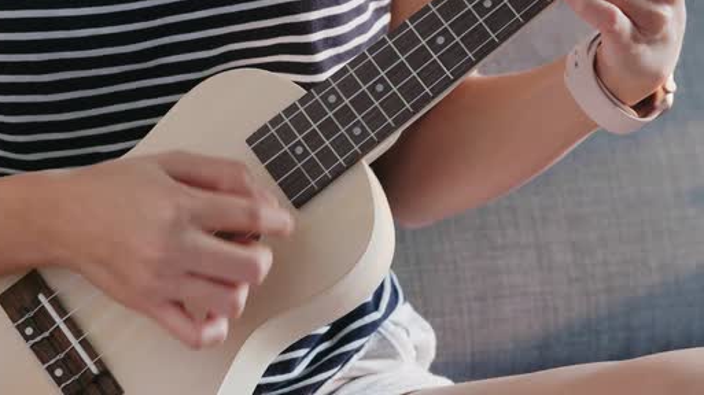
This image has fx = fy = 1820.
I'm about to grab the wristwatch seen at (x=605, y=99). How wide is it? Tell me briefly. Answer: Something like 2.4 inches.
